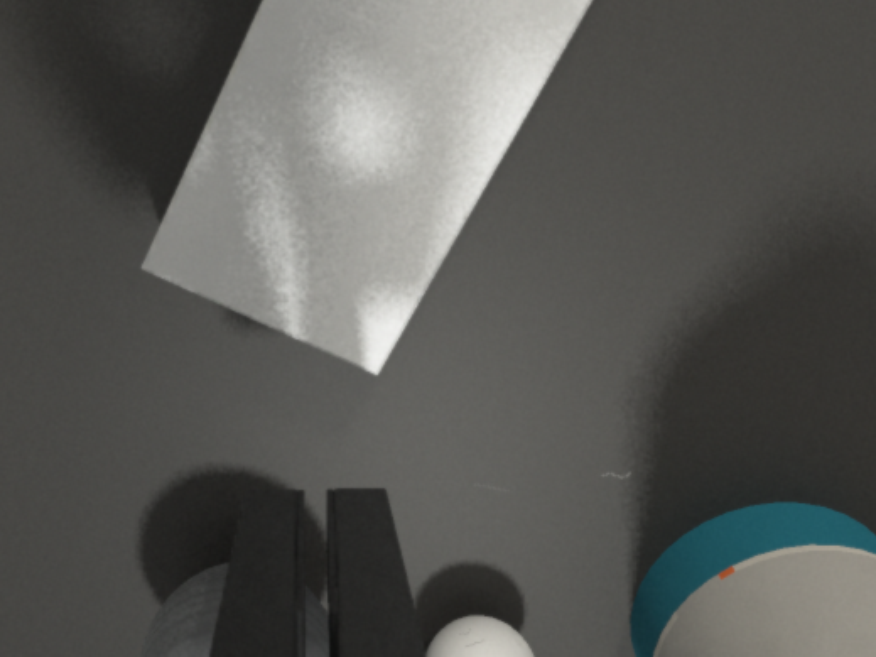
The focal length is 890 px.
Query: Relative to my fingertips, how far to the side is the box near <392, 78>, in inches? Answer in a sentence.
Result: The left/right displacement of the box near <392, 78> relative to the tool tip is 0.5 inches to the right.
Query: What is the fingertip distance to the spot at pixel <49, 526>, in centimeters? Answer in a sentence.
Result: Measured from the fingertips, the spot at pixel <49, 526> is 8.4 centimeters away.
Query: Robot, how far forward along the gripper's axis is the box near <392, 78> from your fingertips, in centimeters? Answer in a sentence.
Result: Looking down the gripper's axis, the fingertips are behind the box near <392, 78> by 2.2 centimeters.
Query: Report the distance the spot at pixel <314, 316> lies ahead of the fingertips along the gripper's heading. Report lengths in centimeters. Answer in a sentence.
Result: The forward offset of the spot at pixel <314, 316> from the gripper's fingertips along the approach axis is 2.3 centimeters.
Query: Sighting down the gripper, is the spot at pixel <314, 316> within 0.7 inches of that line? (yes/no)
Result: No.
